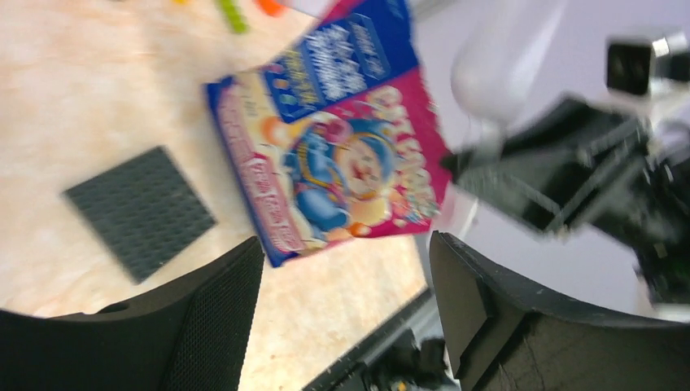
Please say distance from gripper finger tip until the dark grey studded plate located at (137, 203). Tell me briefly.
=> It measures 37.4 centimetres.
